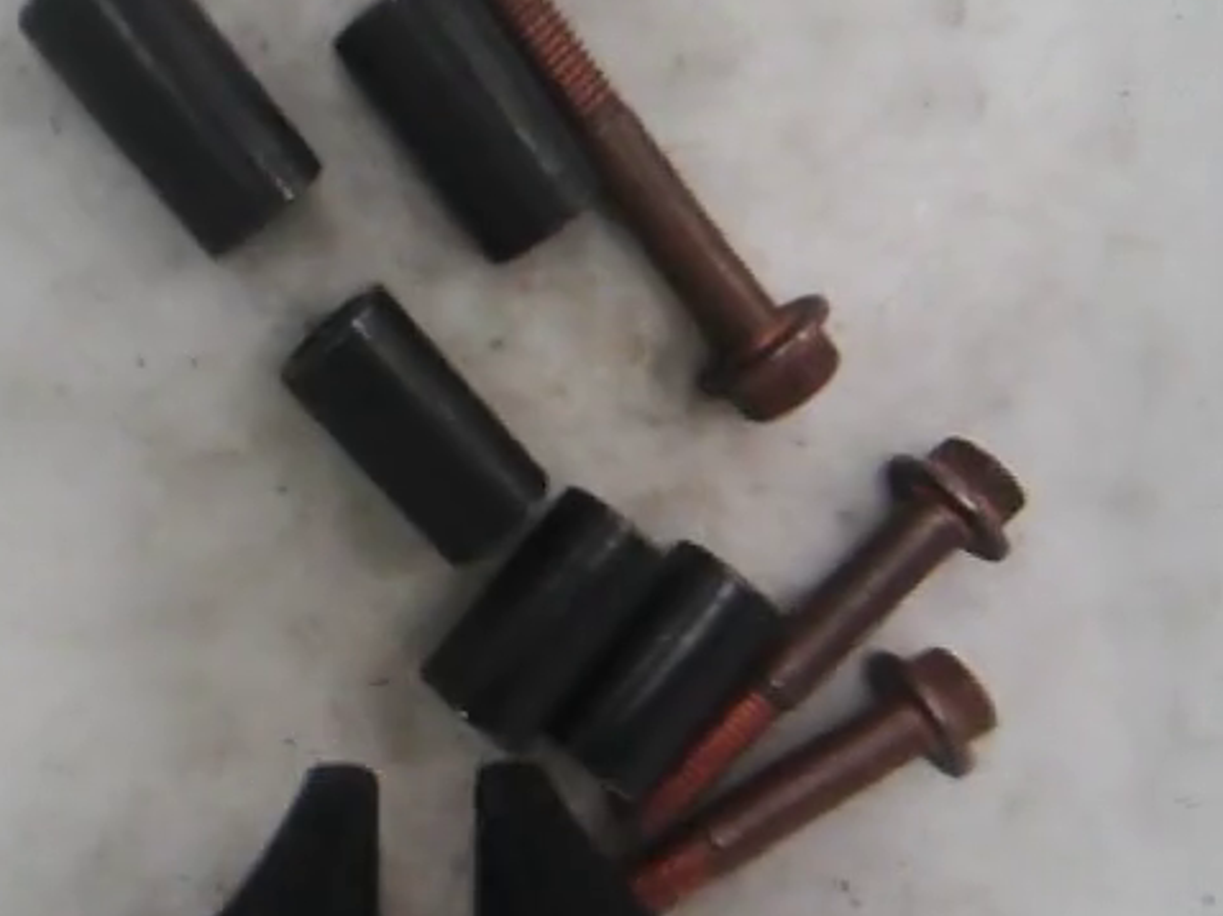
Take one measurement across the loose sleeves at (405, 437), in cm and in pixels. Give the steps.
True size: about 1.6 cm
Endpoints: (365, 472), (466, 385)
Apparent size = sqrt((466 - 365)^2 + (472 - 385)^2) = 133 px
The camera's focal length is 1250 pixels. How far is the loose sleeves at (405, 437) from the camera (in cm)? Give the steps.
Depth = focal length * true size / apparent size = 1250 * 1.6 / 133 = 15.0 cm
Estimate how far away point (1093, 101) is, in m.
0.186
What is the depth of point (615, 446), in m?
0.175
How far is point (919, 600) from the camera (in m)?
0.192
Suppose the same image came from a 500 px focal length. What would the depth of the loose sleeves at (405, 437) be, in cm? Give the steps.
Depth = focal length * true size / apparent size = 500 * 1.6 / 133 = 6.0 cm
